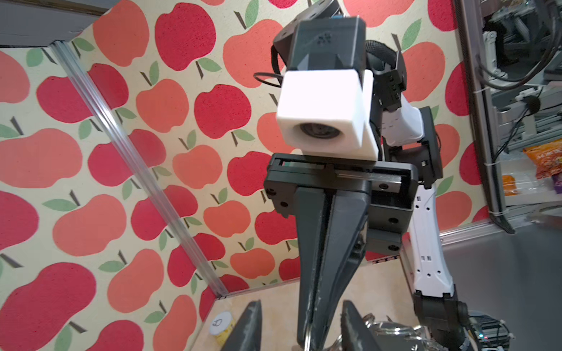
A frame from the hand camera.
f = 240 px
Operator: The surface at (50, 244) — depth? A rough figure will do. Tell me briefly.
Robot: Close to 64cm.
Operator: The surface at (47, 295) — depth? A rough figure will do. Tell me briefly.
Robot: Close to 60cm.
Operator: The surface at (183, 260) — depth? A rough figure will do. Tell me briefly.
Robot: Close to 95cm.
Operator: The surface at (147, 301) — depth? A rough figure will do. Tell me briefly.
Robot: Close to 80cm.
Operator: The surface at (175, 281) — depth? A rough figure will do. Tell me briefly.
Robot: Close to 90cm.
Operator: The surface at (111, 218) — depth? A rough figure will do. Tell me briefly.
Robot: Close to 78cm.
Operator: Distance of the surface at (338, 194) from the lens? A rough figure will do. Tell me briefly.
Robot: The camera is 14cm from the surface at (338, 194).
